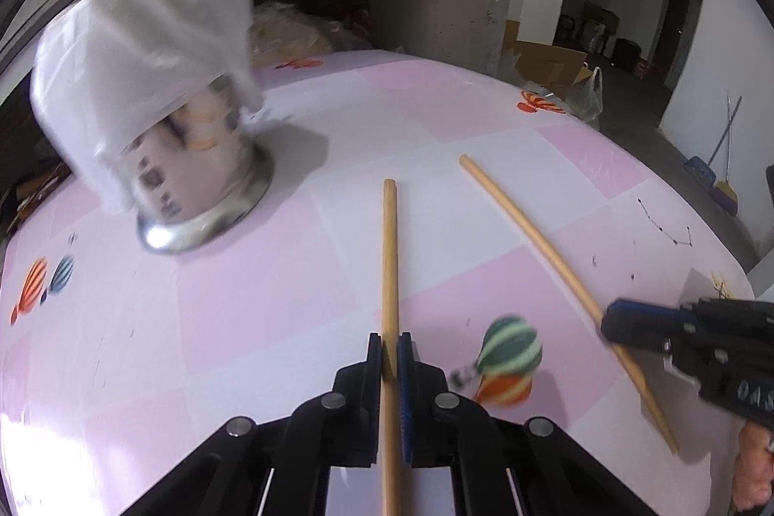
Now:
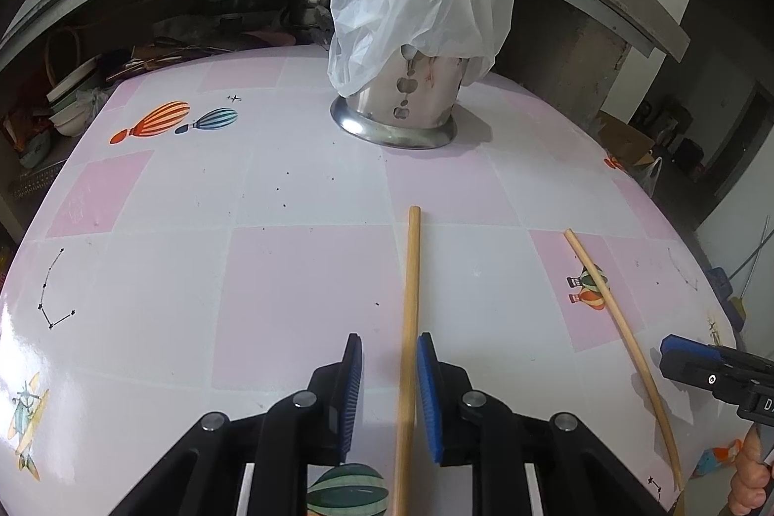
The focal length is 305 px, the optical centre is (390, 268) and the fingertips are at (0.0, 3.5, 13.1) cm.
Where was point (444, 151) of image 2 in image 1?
[255, 218]
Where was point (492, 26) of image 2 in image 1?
[194, 36]
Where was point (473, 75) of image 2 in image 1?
[244, 99]
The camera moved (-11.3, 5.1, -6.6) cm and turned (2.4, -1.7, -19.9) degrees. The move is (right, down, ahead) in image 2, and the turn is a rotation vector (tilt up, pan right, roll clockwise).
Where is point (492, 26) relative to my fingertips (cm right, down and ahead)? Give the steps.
Same point in image 1: (194, 36)
Lens distortion: too large to triangulate
Depth by eye: about 15.4 cm
Right of the camera: about 7.2 cm
Down from the camera: about -17.0 cm
From the fingertips = (right, down, depth) - fingertips = (7.2, -17.0, 15.4) - (0.0, 3.5, 13.1) = (7.2, -20.5, 2.3) cm
Between the fingers? no
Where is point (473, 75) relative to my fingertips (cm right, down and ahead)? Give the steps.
Same point in image 1: (244, 99)
Lens distortion: too large to triangulate
Depth by eye: about 21.5 cm
Right of the camera: about 7.1 cm
Down from the camera: about -16.4 cm
From the fingertips = (right, down, depth) - fingertips = (7.1, -16.4, 21.5) - (0.0, 3.5, 13.1) = (7.1, -19.9, 8.4) cm
Between the fingers? no
